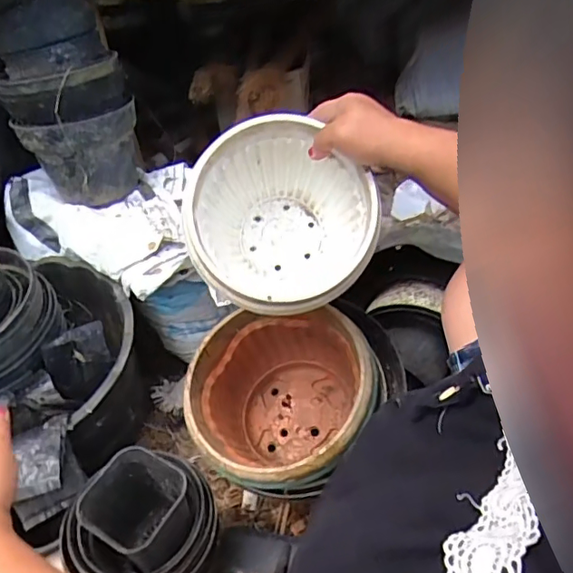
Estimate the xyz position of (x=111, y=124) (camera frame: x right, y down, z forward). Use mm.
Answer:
(-257, -238, 785)

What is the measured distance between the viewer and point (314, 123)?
0.571 m

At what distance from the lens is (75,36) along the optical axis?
72.3cm

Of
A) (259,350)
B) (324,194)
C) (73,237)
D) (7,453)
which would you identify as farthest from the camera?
(73,237)

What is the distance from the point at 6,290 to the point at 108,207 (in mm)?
234

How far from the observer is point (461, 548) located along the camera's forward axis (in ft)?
0.670

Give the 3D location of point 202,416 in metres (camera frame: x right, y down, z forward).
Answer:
(-0.108, 0.167, 0.689)

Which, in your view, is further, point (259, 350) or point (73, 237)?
point (73, 237)

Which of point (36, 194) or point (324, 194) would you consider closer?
point (324, 194)

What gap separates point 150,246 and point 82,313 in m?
0.203

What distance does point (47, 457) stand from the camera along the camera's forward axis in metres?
0.635

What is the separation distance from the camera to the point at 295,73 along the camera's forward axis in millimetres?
1156

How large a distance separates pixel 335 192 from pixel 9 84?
1.573ft

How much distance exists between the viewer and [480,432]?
0.314 metres

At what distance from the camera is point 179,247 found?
0.789 m

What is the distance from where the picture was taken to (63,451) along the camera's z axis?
0.668 meters

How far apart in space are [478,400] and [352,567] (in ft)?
0.406

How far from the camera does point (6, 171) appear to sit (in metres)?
0.871

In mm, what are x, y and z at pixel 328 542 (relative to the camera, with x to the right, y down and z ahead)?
(24, 147, 308)

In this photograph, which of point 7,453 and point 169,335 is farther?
point 169,335

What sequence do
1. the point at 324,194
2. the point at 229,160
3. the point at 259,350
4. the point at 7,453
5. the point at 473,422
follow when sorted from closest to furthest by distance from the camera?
the point at 473,422, the point at 7,453, the point at 229,160, the point at 324,194, the point at 259,350

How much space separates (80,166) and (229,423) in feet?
1.428

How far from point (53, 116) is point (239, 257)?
1.106ft
